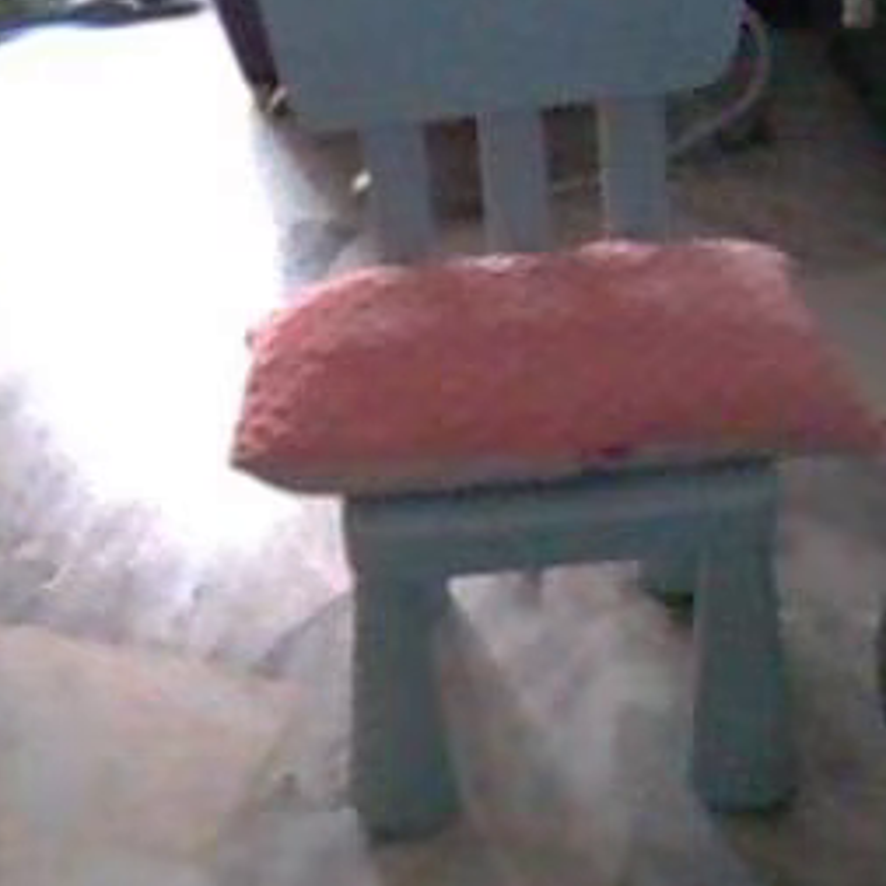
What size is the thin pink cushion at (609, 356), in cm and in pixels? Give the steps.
Physical span ≈ 38.3 cm
Edges: (247, 391), (822, 337)
Span in the image = √((822 - 247)² + (391 - 337)²) = 578 px
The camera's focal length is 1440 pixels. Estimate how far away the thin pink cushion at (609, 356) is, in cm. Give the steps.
Depth = focal length × physical span / span in the image = 1440 × 38.3 / 578 = 95.4 cm
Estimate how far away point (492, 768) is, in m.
1.145
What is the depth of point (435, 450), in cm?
92.3
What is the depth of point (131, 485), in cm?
154.2
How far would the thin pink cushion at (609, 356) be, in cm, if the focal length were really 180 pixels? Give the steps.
Depth = focal length × physical span / span in the image = 180 × 38.3 / 578 = 11.9 cm
